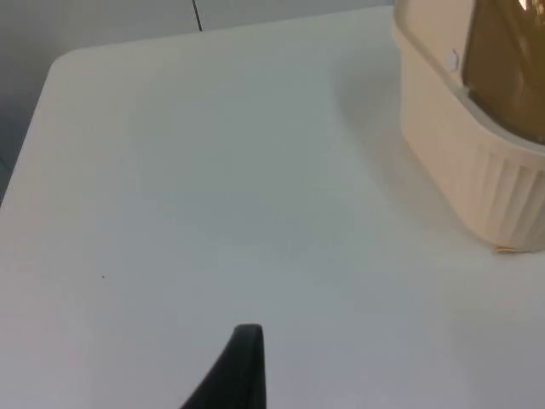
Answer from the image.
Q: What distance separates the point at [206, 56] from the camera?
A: 70.9 centimeters.
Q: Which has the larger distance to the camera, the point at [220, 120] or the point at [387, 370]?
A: The point at [220, 120].
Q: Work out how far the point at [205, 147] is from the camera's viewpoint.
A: 59.1 centimeters.
